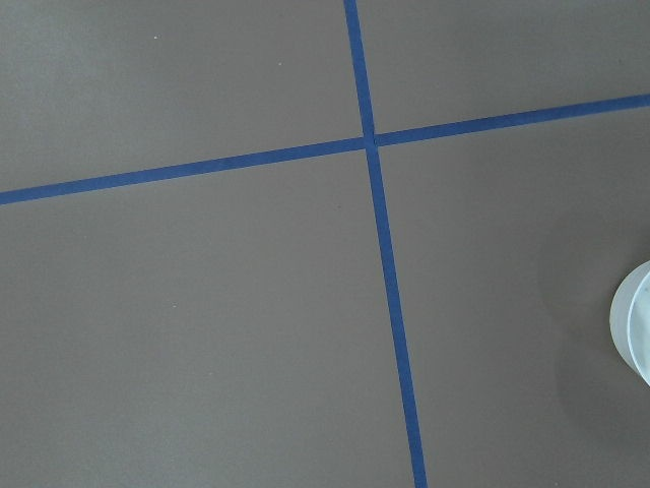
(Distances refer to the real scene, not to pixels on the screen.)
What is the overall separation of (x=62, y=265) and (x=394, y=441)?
0.308 meters

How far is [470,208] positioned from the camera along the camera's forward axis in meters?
0.377

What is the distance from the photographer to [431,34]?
37.9cm

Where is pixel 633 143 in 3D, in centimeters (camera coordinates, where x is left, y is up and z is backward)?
(-24.4, 8.1, -37.1)

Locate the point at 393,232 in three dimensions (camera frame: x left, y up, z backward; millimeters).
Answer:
(-55, 11, -380)

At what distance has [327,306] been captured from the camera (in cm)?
38.2

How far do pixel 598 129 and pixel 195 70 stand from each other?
32.8cm

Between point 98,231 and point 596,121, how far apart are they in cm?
41.3

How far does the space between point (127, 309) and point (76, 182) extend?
0.114 metres

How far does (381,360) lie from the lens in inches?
14.96

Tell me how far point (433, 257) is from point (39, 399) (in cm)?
34.6

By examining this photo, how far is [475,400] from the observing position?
0.377m

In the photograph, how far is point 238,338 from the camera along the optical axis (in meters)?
0.385

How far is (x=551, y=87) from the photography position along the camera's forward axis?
0.375 meters

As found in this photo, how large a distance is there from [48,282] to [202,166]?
0.529 feet

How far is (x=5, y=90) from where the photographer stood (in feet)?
1.291

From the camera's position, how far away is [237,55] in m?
0.385

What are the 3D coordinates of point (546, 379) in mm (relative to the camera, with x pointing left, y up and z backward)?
(-176, -106, -375)
